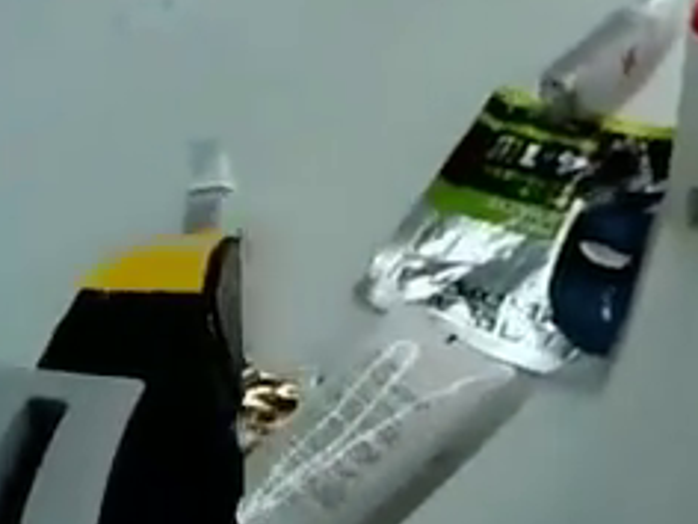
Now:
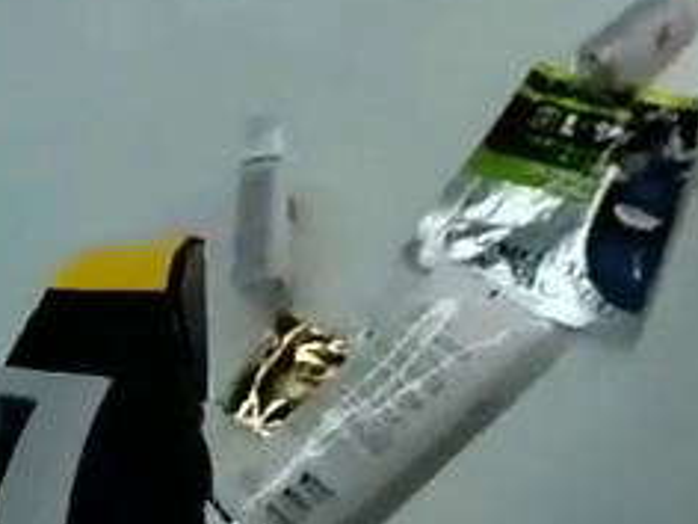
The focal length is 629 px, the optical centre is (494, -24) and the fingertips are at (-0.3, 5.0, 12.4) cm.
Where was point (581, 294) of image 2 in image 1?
[544, 338]
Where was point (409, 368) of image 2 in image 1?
[363, 419]
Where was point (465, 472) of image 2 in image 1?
[426, 523]
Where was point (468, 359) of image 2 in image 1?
[426, 409]
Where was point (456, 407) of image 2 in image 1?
[414, 459]
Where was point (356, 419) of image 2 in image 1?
[307, 472]
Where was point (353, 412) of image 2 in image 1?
[303, 466]
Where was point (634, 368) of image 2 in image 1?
[602, 413]
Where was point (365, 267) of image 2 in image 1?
[315, 308]
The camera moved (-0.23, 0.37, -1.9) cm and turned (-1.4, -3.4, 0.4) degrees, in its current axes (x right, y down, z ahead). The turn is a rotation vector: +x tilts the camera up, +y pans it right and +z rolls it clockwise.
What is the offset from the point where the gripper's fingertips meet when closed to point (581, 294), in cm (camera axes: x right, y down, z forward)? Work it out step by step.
Same point in image 1: (544, 338)
Lens distortion: too large to triangulate
Estimated depth ~ 25.3 cm
Right of the camera ~ 3.9 cm
Down from the camera ~ 14.2 cm
From the fingertips = (right, down, depth) - fingertips = (3.9, 14.2, 25.3) - (-0.3, 5.0, 12.4) = (4.2, 9.2, 12.9) cm
Between the fingers? no
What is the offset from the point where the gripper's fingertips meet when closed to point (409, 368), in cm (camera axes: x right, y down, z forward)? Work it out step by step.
Same point in image 1: (363, 419)
Lens distortion: too large to triangulate
Estimated depth ~ 21.0 cm
Right of the camera ~ -3.3 cm
Down from the camera ~ 15.3 cm
From the fingertips = (right, down, depth) - fingertips = (-3.3, 15.3, 21.0) - (-0.3, 5.0, 12.4) = (-3.0, 10.3, 8.6) cm
Between the fingers? no
